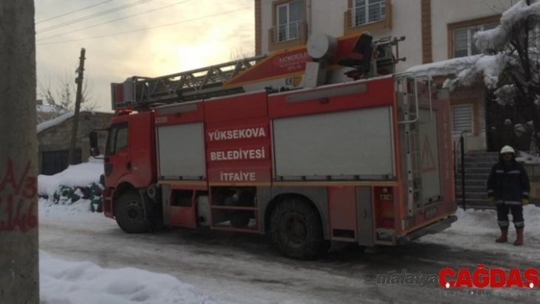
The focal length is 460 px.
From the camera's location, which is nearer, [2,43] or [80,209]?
[2,43]

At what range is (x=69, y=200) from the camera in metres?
14.8

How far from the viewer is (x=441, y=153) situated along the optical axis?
7.55m

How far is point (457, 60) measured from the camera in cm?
1530

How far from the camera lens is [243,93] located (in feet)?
26.6

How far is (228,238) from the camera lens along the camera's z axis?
30.6 feet

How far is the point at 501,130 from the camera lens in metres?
15.5

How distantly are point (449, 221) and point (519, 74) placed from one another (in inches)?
237

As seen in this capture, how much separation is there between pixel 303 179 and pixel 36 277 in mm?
4278

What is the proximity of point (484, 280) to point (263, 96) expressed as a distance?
413cm

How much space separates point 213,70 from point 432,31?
12.1 metres

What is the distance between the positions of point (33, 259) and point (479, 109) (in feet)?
52.3

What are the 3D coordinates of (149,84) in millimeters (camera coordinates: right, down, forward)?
(-2750, -1554, 10578)

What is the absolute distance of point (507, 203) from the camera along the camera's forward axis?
7.98 m

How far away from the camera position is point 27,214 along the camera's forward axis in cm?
336

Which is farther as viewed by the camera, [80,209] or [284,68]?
[80,209]

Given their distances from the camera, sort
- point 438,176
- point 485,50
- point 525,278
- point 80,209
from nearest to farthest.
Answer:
point 525,278
point 438,176
point 485,50
point 80,209

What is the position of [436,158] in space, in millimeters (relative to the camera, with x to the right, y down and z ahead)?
(2669, 98, 7402)

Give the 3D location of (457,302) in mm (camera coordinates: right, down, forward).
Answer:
(2089, 1676, 5156)

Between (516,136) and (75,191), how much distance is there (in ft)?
46.0

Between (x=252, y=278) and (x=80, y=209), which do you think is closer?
(x=252, y=278)

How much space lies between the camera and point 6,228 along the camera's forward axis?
10.6ft

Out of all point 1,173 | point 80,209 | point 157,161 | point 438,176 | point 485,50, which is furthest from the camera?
point 80,209
